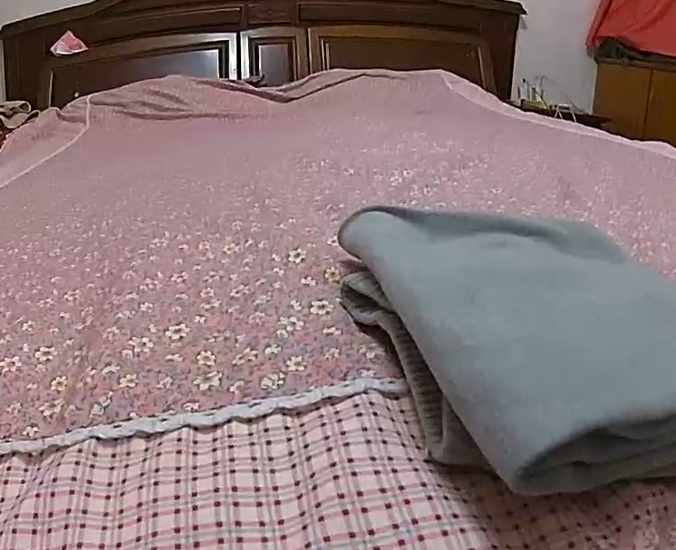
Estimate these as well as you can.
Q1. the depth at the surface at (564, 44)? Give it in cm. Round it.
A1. 266 cm

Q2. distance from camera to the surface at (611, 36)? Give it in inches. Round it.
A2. 100 in

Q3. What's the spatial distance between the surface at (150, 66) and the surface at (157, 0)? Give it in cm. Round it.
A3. 32 cm

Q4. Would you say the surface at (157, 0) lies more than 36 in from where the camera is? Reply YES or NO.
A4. YES

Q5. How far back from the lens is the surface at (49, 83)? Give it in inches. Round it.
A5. 83 in

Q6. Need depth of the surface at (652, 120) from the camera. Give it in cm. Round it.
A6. 233 cm

